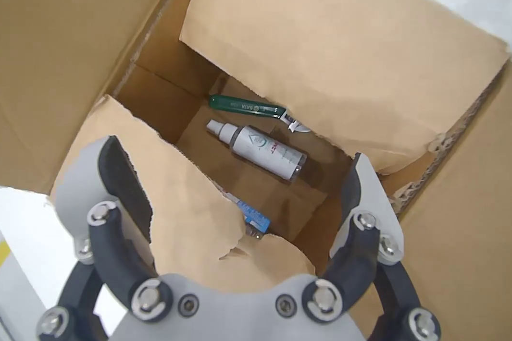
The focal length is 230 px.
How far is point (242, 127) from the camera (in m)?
0.304
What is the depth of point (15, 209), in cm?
43.4
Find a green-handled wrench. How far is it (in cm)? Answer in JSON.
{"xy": [228, 103], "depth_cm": 32.5}
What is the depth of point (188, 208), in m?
0.169
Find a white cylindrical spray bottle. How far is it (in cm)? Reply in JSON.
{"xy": [270, 154], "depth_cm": 28.4}
